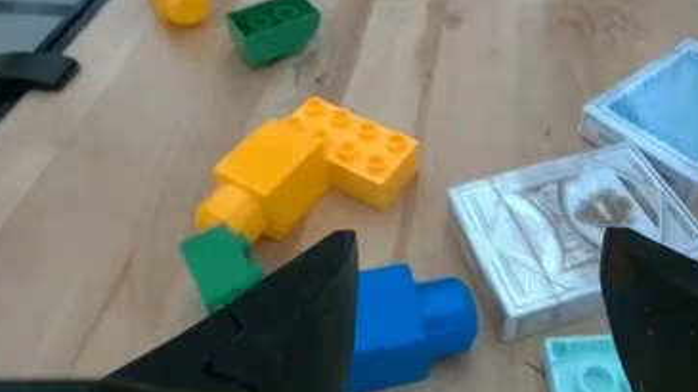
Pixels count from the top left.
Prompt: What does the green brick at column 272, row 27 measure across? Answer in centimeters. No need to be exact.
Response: Roughly 5 centimeters.

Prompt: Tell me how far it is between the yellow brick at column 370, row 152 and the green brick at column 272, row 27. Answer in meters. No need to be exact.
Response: About 0.12 meters, straight-line.

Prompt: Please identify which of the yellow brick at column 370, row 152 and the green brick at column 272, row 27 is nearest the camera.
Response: Closer: the yellow brick

